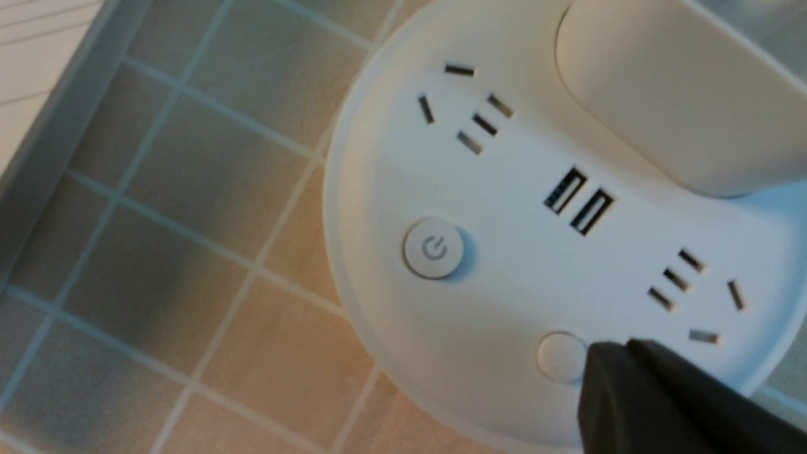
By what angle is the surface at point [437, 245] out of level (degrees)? 1 deg
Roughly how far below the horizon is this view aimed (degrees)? 86 deg
